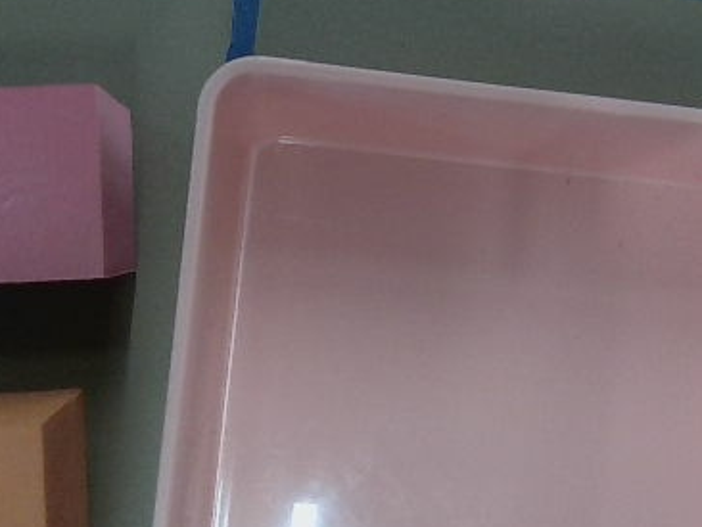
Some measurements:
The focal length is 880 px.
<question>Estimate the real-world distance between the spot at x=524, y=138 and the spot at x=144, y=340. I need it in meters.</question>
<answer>roughly 0.157 meters</answer>
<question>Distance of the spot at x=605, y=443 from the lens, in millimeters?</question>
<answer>That's 349 millimeters.</answer>
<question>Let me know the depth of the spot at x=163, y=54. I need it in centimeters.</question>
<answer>32.9 centimeters, roughly.</answer>
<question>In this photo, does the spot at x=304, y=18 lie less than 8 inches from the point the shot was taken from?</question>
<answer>No</answer>
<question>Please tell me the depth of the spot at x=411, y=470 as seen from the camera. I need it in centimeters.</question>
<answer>34.3 centimeters from the camera.</answer>
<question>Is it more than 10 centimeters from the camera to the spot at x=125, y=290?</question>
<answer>Yes</answer>
